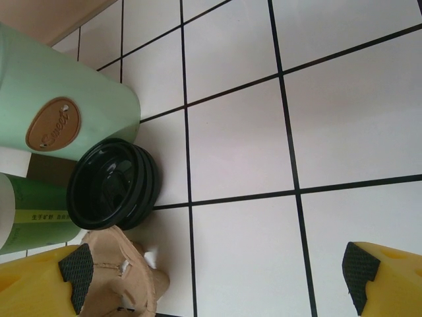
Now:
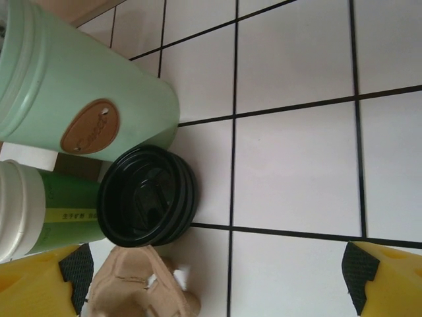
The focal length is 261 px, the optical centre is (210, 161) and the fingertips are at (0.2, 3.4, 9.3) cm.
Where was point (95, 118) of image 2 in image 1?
[57, 114]
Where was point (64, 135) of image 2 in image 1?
[28, 132]
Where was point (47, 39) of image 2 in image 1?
[6, 46]
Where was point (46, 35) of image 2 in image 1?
[5, 43]
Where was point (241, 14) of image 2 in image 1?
[185, 19]
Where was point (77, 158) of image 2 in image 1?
[48, 162]
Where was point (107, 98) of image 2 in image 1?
[66, 96]
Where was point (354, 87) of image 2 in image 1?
[277, 65]
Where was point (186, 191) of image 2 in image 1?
[145, 174]
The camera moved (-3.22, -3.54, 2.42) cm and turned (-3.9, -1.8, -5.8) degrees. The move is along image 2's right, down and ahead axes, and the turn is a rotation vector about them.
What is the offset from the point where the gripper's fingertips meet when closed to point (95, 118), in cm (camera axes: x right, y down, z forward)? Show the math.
Match in image 1: (57, 114)
Lens distortion: small
With the camera's turn undone = (57, 114) rotated by (3.9, 1.8, 5.8) degrees = (72, 82)
Parallax in y = 82 - 118 = -36 px
Pixels from centre = 82 - 161 = -79 px
Depth = (focal length * move down - pixels from centre * move ahead) / parallax = (261 * (-3.54) - (-79) * 2.42) / (-36) = (-923.94 - (-191.18)) / (-36) = -732.76 / (-36) = 20.4 cm
Right of the camera = (x - centre x) * depth / focal length = (95 - 210) * 20.4 / 261 = -9.0 cm
Down from the camera = (y - centre y) * depth / focal length = (118 - 161) * 20.4 / 261 = -3.4 cm
From the fingertips = (right, down, depth) - fingertips = (-9.0, -3.4, 20.4) - (0.2, 3.4, 9.3) = (-9.2, -6.8, 11.1) cm
Is that point where the fingertips would close? no
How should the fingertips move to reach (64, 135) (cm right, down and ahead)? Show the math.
Match in image 1: (28, 132)
Lens distortion: small
With the camera's turn undone = (28, 132) rotated by (3.9, 1.8, 5.8) degrees = (42, 97)
Parallax in y = 97 - 135 = -38 px
Pixels from centre = 97 - 161 = -64 px
Depth = (focal length * move down - pixels from centre * move ahead) / parallax = (261 * (-3.54) - (-64) * 2.42) / (-38) = (-923.94 - (-154.88)) / (-38) = -769.06 / (-38) = 20.2 cm
Right of the camera = (x - centre x) * depth / focal length = (64 - 210) * 20.2 / 261 = -11.3 cm
Down from the camera = (y - centre y) * depth / focal length = (135 - 161) * 20.2 / 261 = -2.0 cm
From the fingertips = (right, down, depth) - fingertips = (-11.3, -2.0, 20.2) - (0.2, 3.4, 9.3) = (-11.5, -5.4, 10.9) cm
Is that point where the fingertips would close? no
